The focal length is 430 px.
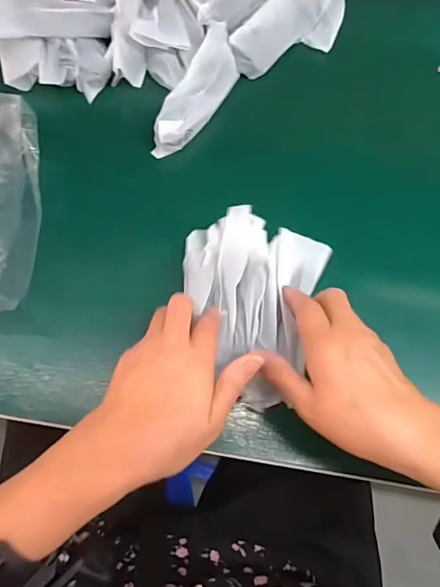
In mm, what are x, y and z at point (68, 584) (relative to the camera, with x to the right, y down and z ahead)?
(-96, 183, 263)

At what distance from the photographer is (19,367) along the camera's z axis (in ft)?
1.191

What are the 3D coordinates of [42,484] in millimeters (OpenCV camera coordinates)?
(-108, 116, 252)

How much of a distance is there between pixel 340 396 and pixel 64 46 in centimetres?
41.3

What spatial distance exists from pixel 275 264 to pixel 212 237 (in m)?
0.065

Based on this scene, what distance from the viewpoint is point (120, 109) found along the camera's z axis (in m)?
0.476

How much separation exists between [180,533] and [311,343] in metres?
0.215

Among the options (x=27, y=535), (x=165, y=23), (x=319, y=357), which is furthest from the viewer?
(x=165, y=23)

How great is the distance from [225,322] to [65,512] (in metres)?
0.179

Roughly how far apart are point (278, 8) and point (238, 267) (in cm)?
28.4

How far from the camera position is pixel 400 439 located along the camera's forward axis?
0.270 m

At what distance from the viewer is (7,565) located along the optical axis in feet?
0.790

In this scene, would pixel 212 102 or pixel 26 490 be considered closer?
pixel 26 490

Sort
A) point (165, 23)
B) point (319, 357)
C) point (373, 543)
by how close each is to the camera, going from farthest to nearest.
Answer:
point (373, 543) → point (165, 23) → point (319, 357)

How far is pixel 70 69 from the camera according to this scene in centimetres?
42.0

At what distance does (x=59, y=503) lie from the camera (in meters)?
0.246

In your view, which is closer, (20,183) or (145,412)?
(145,412)

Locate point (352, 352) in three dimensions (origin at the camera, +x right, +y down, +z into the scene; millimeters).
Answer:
(87, 39, 290)

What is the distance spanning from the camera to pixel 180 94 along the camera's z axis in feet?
1.384

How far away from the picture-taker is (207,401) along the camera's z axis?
0.280 meters

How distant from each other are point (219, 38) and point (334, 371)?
1.126 feet

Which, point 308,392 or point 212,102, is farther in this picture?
point 212,102

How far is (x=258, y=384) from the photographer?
35.1cm
